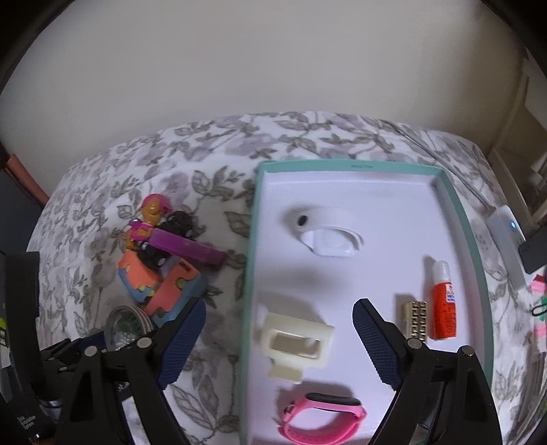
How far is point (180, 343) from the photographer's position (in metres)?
0.077

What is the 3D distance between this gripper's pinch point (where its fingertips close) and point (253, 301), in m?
0.044

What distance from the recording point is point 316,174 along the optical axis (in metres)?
0.229

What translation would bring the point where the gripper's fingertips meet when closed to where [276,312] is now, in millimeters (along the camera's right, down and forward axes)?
(-2, 25, 45)

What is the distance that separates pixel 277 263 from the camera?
19.6 centimetres

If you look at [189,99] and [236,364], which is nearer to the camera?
[236,364]

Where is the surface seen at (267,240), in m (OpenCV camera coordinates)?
(-0.010, -0.001, 0.208)

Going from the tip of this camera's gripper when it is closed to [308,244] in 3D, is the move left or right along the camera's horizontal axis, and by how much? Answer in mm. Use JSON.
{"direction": "right", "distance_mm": 27}

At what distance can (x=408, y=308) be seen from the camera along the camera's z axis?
14.8 centimetres

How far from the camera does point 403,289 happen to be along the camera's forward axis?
168 millimetres

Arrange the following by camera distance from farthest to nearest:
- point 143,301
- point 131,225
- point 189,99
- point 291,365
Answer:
point 189,99 > point 131,225 > point 143,301 > point 291,365

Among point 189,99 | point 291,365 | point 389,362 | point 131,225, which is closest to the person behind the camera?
point 389,362

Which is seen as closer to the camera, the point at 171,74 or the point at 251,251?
the point at 251,251

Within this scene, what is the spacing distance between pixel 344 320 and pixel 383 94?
367 mm

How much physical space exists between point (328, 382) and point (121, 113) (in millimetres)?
642

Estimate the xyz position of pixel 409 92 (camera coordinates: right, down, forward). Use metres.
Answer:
(0.235, -0.266, 0.249)

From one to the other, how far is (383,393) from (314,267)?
5.31 inches

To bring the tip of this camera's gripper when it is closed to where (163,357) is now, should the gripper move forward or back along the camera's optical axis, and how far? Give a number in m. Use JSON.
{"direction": "back", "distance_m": 0.067}

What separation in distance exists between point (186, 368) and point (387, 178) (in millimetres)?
299

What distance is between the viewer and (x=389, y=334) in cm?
7.5

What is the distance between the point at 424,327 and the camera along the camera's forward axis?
134 mm

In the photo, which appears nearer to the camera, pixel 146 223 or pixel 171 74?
pixel 146 223

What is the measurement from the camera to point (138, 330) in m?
0.151

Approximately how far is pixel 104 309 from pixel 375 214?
1.154ft

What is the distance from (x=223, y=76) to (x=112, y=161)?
0.331m

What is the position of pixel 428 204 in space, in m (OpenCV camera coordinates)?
(0.183, -0.044, 0.204)

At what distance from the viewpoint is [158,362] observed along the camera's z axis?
6.0 centimetres
